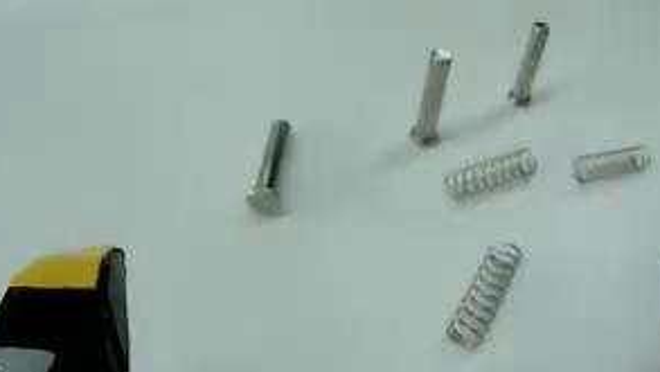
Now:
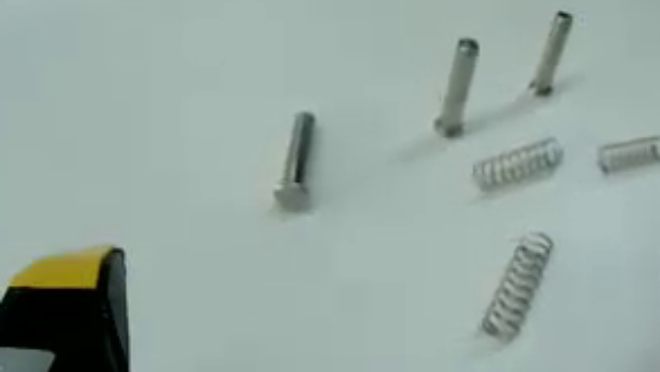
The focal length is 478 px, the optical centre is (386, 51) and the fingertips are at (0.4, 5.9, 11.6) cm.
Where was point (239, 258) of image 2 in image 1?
[215, 261]
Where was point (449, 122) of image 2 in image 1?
[424, 131]
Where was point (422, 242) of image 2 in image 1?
[392, 249]
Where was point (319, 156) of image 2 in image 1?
[293, 163]
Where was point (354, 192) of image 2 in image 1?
[330, 199]
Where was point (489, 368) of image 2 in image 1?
out of view
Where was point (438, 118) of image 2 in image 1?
[413, 126]
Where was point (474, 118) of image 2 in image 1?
[449, 127]
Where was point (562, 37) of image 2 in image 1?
[539, 47]
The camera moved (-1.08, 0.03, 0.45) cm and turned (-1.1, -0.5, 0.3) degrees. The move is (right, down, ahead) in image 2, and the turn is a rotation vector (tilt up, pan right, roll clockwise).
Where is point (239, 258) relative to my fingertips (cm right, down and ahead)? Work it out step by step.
In image 1: (215, 261)
Lens distortion: too large to triangulate
Estimated depth ≈ 18.5 cm
Right of the camera ≈ -6.3 cm
Down from the camera ≈ 8.9 cm
From the fingertips = (right, down, depth) − fingertips = (-6.3, 8.9, 18.5) − (0.4, 5.9, 11.6) = (-6.7, 3.0, 6.9) cm
Between the fingers? no
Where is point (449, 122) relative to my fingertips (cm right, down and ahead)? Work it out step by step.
In image 1: (424, 131)
Lens distortion: small
Without the rotation = (424, 131) rotated by (1.1, 0.5, -0.3) degrees = (428, 121)
Disparity in x = 428 − 449 = -21 px
Pixels from centre = 428 − 386 = 42 px
Depth = (focal length × move right − pixels from centre × move ahead) ÷ disparity = (478 × (-1.08) − 42 × 0.45) ÷ (-21) = (-516.24 − 18.9) ÷ (-21) = -535.14 ÷ (-21) = 25.5 cm
Right of the camera = (x − centre x) × depth ÷ focal length = (449 − 386) × 25.5 ÷ 478 = 3.4 cm
Down from the camera = (y − centre y) × depth ÷ focal length = (122 − 51) × 25.5 ÷ 478 = 3.8 cm
From the fingertips = (right, down, depth) − fingertips = (3.4, 3.8, 25.5) − (0.4, 5.9, 11.6) = (3.0, -2.1, 13.9) cm
Between the fingers? no
